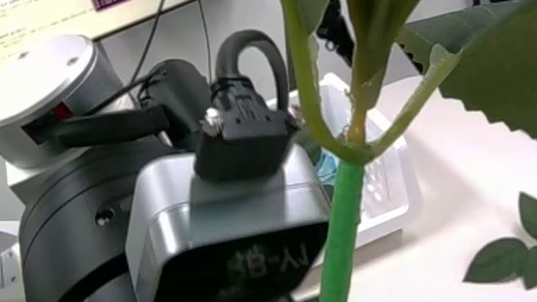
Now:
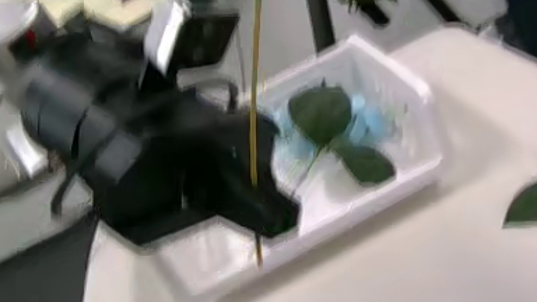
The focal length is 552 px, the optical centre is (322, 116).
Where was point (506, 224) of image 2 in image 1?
[467, 278]
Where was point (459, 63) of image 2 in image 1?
[430, 112]
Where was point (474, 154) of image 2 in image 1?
[440, 205]
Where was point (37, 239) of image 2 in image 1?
out of view
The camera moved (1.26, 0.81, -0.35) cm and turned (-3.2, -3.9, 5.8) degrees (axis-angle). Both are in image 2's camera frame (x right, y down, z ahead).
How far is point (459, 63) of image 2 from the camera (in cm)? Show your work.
Same point in image 1: (430, 112)
Lens distortion: small
With the camera's turn undone = (430, 112) rotated by (3.2, 3.9, -5.8) degrees = (467, 68)
Shift in x = 467 − 459 = 8 px, too small to triangulate
Depth by eye ≈ 89.2 cm
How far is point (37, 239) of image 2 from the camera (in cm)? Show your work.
Same point in image 1: out of view, so can't triangulate
Depth by eye ≈ 232.3 cm
